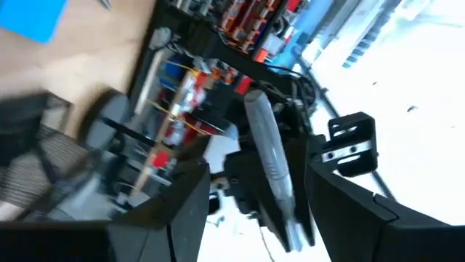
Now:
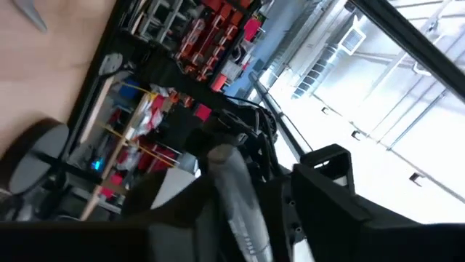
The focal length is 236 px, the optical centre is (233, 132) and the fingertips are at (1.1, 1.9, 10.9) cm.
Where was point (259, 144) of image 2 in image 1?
[292, 111]
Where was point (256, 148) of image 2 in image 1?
[289, 115]
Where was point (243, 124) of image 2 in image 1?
[279, 95]
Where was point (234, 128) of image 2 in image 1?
[270, 97]
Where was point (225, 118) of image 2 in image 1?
[262, 88]
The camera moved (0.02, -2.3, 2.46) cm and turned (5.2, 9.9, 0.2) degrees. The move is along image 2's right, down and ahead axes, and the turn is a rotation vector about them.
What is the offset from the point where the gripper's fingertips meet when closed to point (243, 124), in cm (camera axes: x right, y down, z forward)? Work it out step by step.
Same point in image 1: (279, 95)
Lens distortion: small
Corrected for the turn = (279, 95) rotated by (-5.2, -9.9, -0.2) degrees = (237, 117)
Disparity in y = 117 - 124 = -7 px, too small to triangulate
Estimated depth ~ 31.4 cm
Right of the camera = (x - centre x) * depth / focal length = (243 - 233) * 31.4 / 236 = 1.3 cm
Down from the camera = (y - centre y) * depth / focal length = (124 - 132) * 31.4 / 236 = -1.1 cm
Offset = (right, down, depth) - fingertips = (1.3, -1.1, 31.4) - (1.1, 1.9, 10.9) = (0.2, -3.0, 20.5) cm
Would closing now pinch that exact spot? no
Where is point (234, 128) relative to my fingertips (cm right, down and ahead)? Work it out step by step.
Same point in image 1: (270, 97)
Lens distortion: small
Corrected for the turn = (270, 97) rotated by (-5.2, -9.9, -0.2) degrees = (229, 119)
Disparity in y = 119 - 128 = -9 px, too small to triangulate
Estimated depth ~ 30.9 cm
Right of the camera = (x - centre x) * depth / focal length = (234 - 233) * 30.9 / 236 = 0.1 cm
Down from the camera = (y - centre y) * depth / focal length = (128 - 132) * 30.9 / 236 = -0.5 cm
Offset = (right, down, depth) - fingertips = (0.1, -0.5, 30.9) - (1.1, 1.9, 10.9) = (-1.0, -2.4, 20.0) cm
Would closing now pinch that exact spot? no
